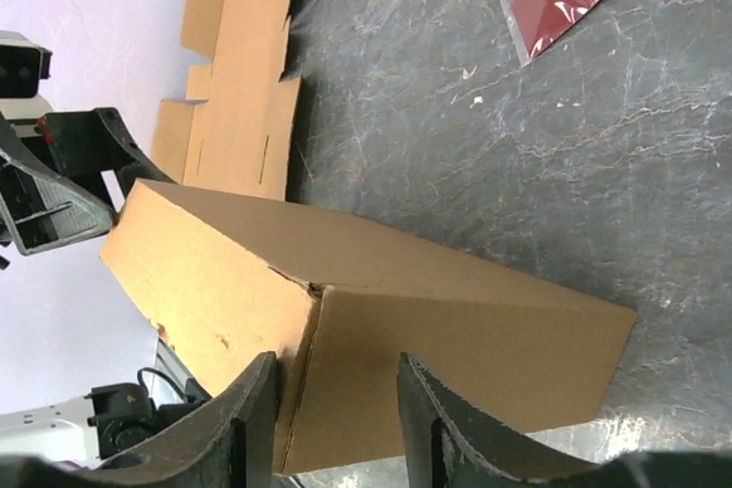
If I flick the box at x=240, y=277 sideways toward whichever left-or-right border of the image is closest, does it go left or right?
Answer: Left
From the camera's view, to sweep the red packet at x=537, y=22 away from the gripper, do you sweep to the left?
Answer: No
